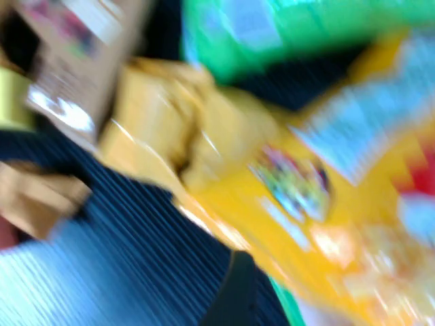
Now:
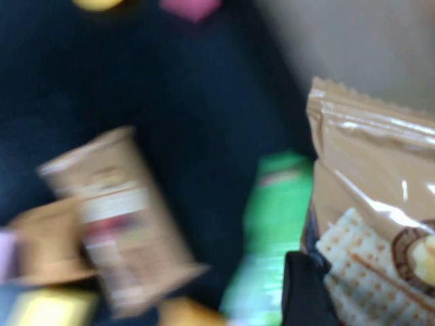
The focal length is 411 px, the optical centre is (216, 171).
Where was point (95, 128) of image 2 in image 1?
out of view
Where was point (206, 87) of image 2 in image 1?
out of view
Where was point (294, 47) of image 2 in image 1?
out of view
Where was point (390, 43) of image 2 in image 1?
out of view
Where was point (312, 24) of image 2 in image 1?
out of view
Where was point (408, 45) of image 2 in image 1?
out of view
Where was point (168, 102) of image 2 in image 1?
out of view
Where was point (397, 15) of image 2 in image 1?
out of view
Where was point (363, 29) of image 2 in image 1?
out of view
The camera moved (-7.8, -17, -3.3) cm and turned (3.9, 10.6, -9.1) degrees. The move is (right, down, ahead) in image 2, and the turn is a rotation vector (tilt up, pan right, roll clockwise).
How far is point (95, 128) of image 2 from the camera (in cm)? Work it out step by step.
Match in image 1: out of view, so can't triangulate
Estimated depth ≈ 34.9 cm
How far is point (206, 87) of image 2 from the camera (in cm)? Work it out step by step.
Match in image 1: out of view, so can't triangulate
Estimated depth ≈ 35.9 cm
